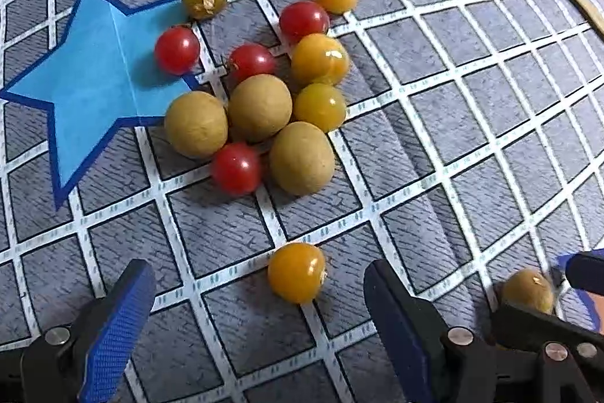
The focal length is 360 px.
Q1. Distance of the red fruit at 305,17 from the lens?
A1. 14.9 cm.

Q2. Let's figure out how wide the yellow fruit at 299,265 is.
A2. 2.0 cm.

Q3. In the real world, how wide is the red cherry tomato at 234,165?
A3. 1.9 cm.

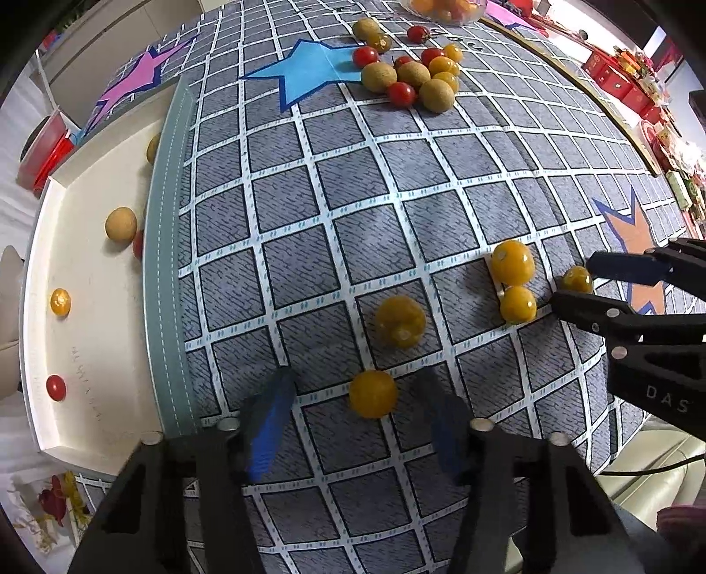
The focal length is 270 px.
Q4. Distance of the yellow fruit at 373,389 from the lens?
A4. 11.0 cm.

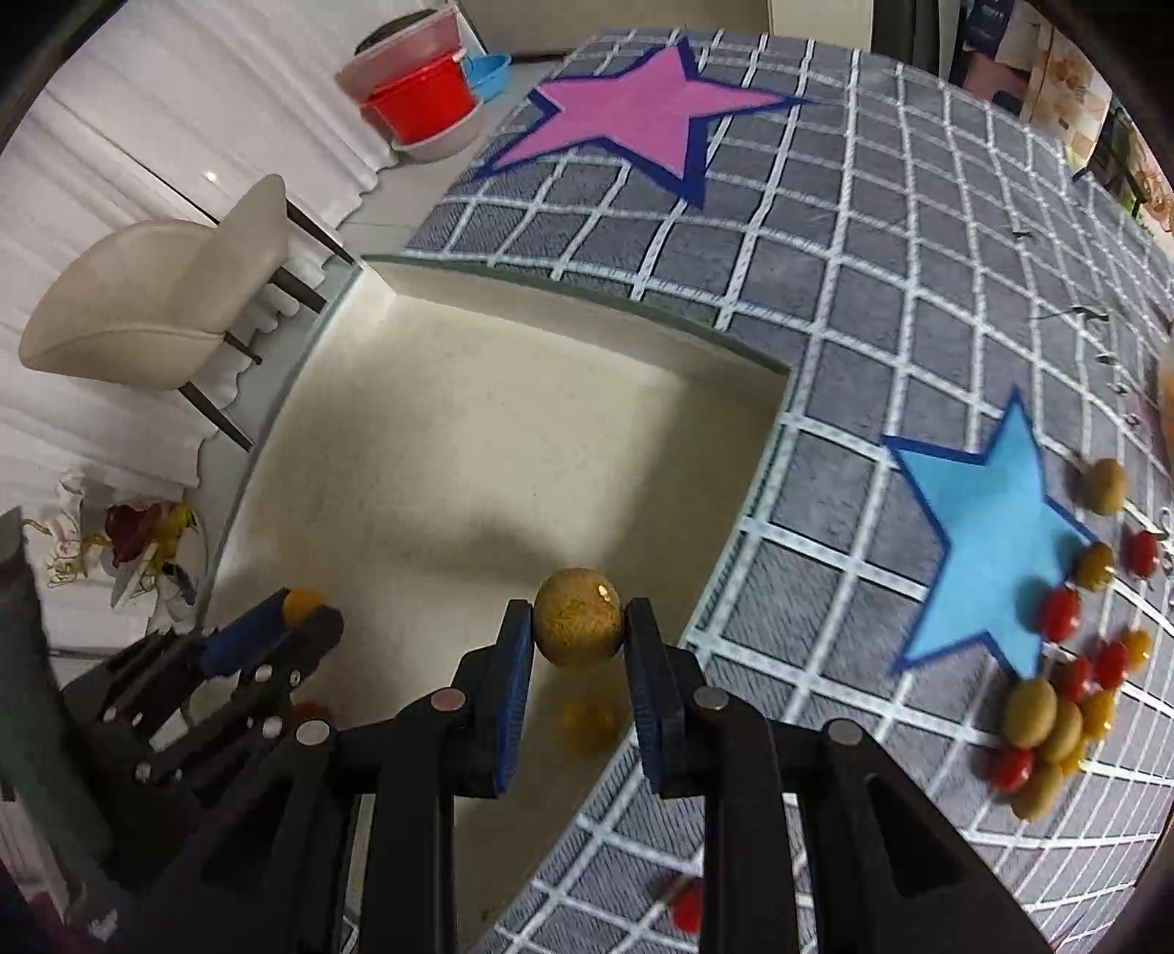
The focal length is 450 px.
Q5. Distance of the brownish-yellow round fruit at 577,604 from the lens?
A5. 10.8 cm.

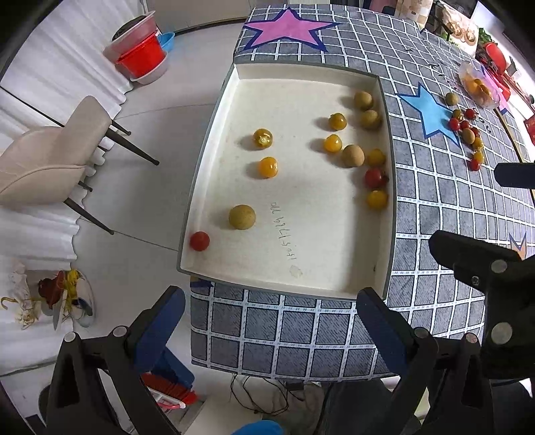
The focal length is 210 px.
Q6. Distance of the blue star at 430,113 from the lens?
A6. 21.4 cm.

